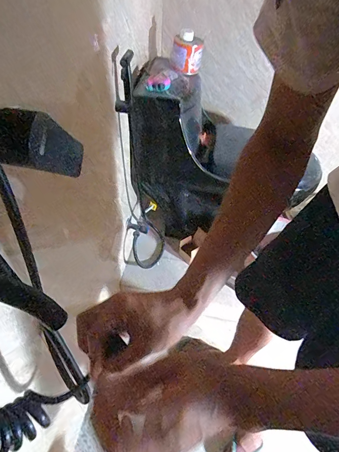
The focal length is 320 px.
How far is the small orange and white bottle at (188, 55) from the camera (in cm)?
106.5
